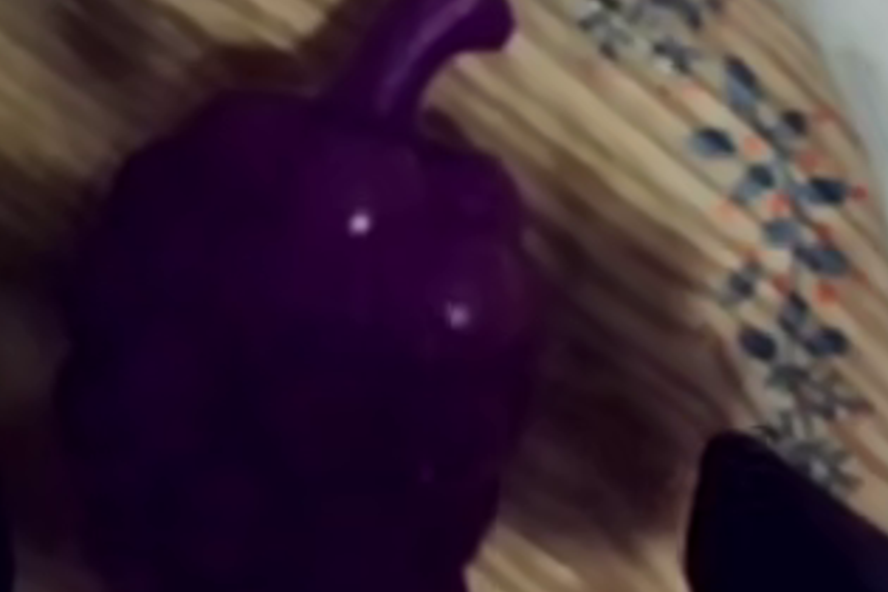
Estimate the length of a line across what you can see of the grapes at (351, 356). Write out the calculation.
Real span ≈ 5.8 cm
Edge pixels: (66, 356), (537, 356)
Span in pixels = 537 - 66 = 471 px
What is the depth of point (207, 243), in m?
0.123
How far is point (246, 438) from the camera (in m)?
0.124
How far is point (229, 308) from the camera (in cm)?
12.2
